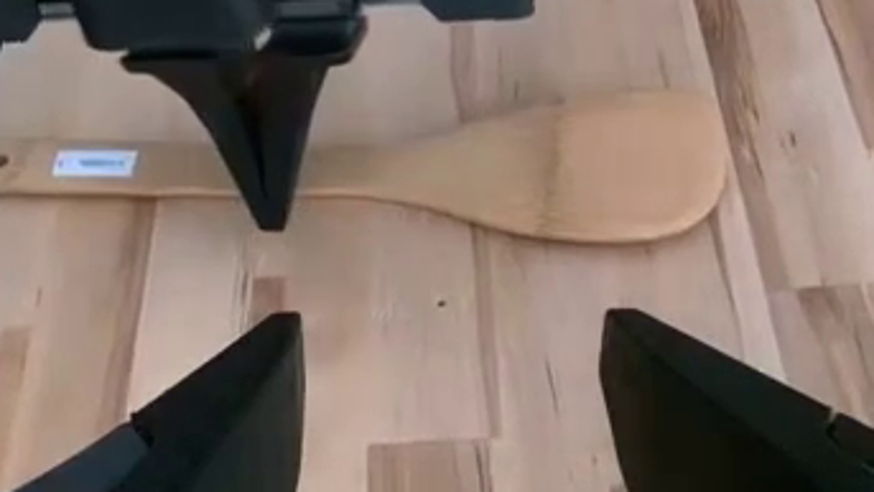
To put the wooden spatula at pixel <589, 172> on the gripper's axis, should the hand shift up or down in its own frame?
Down.
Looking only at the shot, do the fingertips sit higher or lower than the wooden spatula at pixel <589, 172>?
Lower.
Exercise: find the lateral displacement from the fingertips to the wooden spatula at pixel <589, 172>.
6.3 cm right.
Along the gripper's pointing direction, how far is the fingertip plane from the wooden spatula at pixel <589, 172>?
18.9 cm.
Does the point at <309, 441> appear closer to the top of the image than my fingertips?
No.
